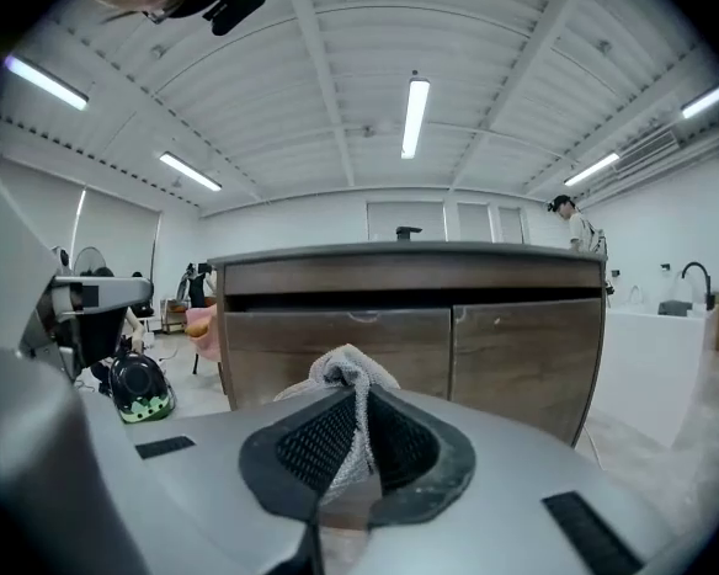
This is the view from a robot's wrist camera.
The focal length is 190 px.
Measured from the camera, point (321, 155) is 2.55m away.
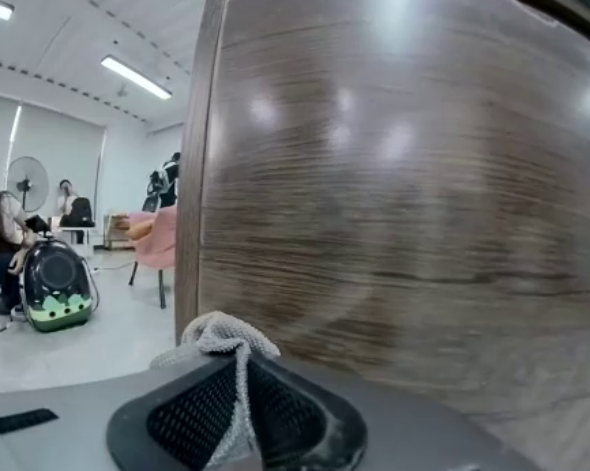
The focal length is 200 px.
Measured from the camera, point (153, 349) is 0.63m away.
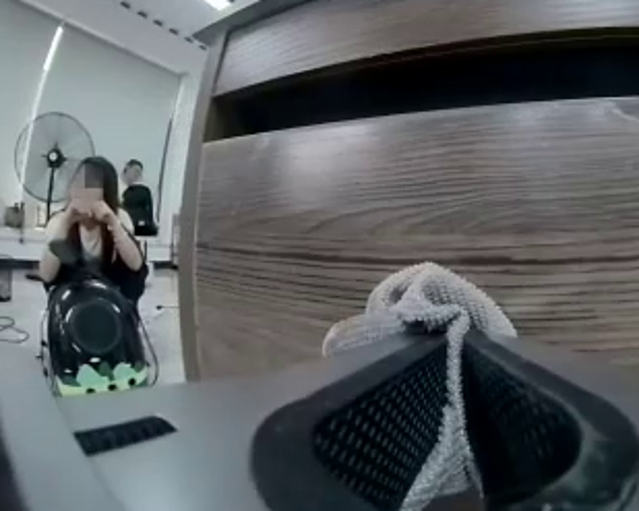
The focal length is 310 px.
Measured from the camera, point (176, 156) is 4.23m away.
